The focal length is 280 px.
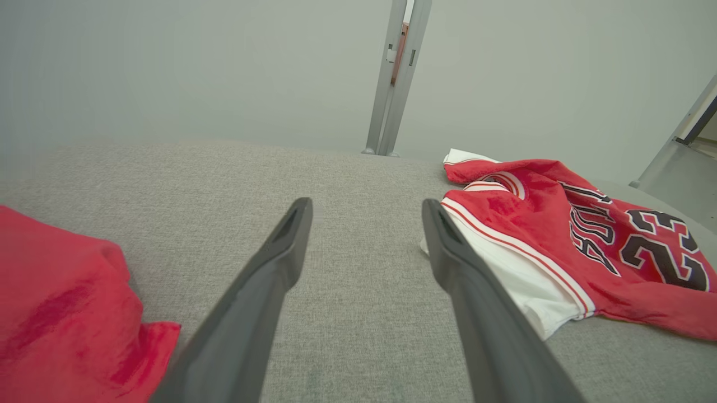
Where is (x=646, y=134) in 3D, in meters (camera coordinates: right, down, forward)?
(0.925, -0.188, 0.840)

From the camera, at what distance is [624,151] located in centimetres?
86.8

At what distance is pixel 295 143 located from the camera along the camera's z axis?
728mm

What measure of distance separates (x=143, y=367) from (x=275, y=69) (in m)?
0.62

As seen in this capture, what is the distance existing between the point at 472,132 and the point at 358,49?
38.1 centimetres

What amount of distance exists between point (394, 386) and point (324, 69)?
24.81 inches

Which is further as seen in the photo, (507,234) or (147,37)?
(147,37)

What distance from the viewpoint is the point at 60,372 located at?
0.381 feet

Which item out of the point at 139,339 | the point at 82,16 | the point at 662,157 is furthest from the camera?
the point at 662,157

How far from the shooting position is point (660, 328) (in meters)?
0.23

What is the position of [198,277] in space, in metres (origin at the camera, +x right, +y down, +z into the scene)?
(-0.117, 0.062, 0.199)

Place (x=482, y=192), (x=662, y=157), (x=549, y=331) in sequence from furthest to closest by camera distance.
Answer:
(x=662, y=157)
(x=482, y=192)
(x=549, y=331)

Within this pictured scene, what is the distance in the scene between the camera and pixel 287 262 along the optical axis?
3.15 inches

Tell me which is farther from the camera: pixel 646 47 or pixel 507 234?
pixel 646 47

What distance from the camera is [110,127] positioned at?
642 mm

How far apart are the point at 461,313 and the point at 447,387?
0.441 feet

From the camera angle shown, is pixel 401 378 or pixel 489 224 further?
pixel 489 224

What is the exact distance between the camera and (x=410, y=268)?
0.24 metres

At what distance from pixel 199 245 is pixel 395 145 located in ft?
2.00

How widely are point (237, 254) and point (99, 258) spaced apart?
87 mm

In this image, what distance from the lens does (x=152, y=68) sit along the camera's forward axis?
58.7 centimetres

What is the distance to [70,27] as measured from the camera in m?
0.52

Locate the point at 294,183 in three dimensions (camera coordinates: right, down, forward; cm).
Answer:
(-7.3, -1.0, 31.9)
